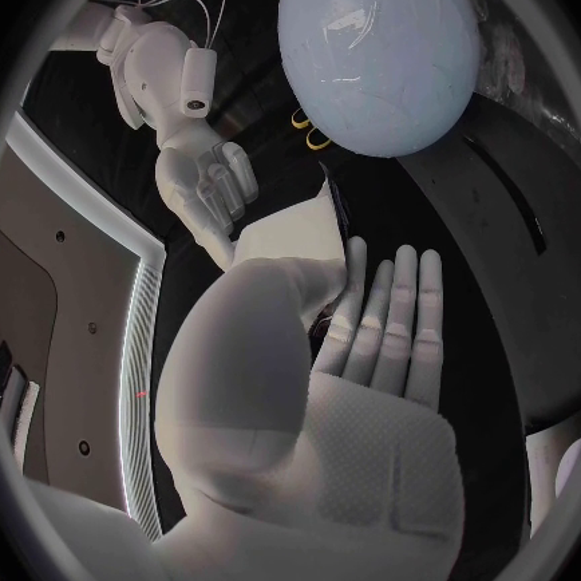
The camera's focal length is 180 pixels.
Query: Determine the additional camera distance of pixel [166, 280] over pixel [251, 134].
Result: 31.3 cm behind.
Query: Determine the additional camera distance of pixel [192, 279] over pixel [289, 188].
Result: 22.4 cm behind.
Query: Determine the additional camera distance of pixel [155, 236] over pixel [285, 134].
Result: 40.8 cm behind.
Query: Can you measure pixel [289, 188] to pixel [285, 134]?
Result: My estimate is 38.2 cm.
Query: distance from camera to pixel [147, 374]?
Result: 105.0 cm from the camera.
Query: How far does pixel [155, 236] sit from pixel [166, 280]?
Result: 40.8 cm
